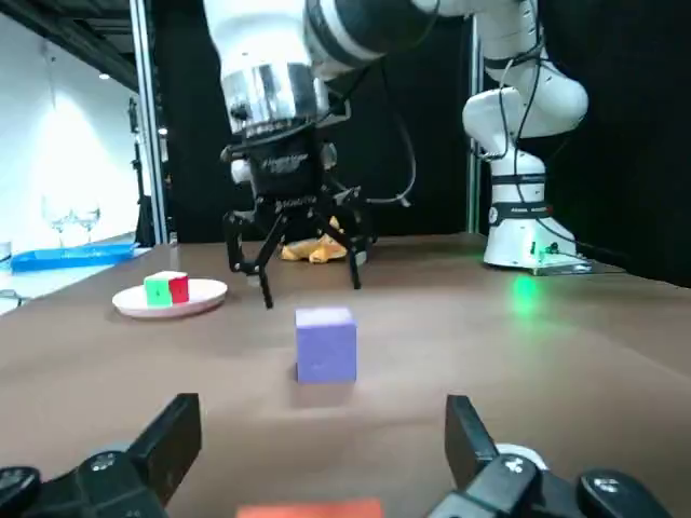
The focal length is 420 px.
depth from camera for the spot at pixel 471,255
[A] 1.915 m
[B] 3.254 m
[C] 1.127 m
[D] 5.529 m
C
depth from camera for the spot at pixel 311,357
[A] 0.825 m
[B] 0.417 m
B
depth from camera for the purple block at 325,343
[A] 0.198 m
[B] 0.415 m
B
